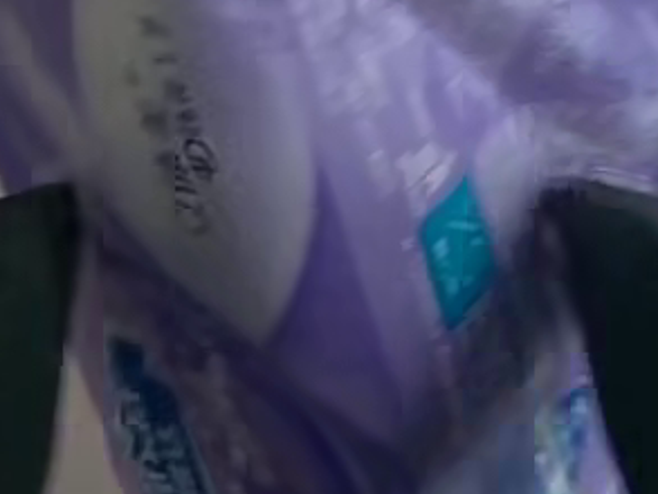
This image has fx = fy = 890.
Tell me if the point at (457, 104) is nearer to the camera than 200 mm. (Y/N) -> Y
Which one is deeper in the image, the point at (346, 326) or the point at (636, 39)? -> The point at (636, 39)
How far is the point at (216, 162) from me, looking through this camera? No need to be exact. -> About 75 mm
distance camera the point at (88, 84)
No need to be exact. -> About 81 mm
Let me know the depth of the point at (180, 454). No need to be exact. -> About 106 mm
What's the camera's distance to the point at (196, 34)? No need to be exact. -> About 70 mm
